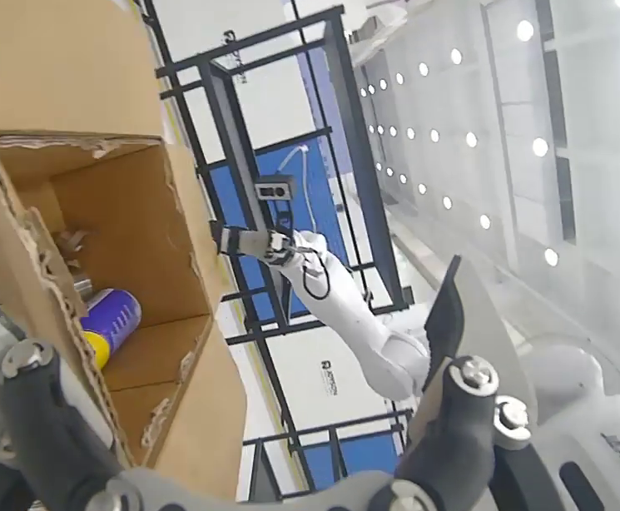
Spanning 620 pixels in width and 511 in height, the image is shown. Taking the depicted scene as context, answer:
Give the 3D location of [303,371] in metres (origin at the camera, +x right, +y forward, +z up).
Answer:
(-0.067, 3.933, -1.132)

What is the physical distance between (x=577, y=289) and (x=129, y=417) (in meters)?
6.398

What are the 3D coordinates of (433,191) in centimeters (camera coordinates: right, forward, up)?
(231.0, 779.9, 121.9)

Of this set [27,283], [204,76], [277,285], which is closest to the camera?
[27,283]

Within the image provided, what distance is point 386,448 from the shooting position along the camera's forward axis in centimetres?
378.4

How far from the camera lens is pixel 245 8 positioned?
276.8 cm

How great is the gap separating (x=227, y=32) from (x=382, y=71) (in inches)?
187.33

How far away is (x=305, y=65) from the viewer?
294.7 centimetres

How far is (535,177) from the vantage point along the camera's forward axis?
5.683m

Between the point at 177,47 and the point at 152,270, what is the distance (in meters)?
2.944

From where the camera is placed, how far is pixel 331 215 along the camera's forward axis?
3397 millimetres

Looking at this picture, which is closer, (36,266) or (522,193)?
(36,266)

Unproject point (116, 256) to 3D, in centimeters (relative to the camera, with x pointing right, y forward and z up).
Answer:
(-24.2, 47.3, -0.2)

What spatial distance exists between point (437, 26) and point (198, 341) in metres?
7.166

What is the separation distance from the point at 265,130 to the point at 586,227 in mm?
4272

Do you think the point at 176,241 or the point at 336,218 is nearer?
the point at 176,241

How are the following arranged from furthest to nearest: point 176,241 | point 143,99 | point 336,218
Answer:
point 336,218 → point 176,241 → point 143,99

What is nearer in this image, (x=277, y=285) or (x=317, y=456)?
(x=277, y=285)

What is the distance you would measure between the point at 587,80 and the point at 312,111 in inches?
132.96

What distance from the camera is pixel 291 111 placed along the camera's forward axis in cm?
308.8

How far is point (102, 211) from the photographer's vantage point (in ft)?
1.499

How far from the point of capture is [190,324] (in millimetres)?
483

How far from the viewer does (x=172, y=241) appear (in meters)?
0.476
